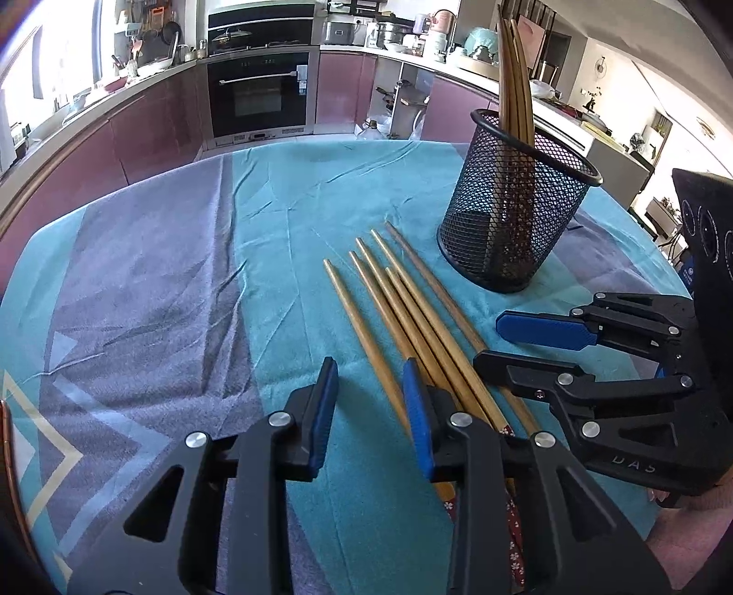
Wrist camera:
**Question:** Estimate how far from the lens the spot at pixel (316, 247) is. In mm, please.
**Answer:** Approx. 164 mm

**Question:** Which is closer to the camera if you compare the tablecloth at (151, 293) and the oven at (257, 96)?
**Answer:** The tablecloth

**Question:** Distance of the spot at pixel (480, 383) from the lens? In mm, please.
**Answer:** Approx. 116 mm

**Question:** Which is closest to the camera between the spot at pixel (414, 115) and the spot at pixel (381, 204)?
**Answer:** The spot at pixel (381, 204)

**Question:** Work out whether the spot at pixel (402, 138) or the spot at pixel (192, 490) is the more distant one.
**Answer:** The spot at pixel (402, 138)

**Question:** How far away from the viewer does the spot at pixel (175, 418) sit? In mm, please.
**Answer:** Approx. 91 mm

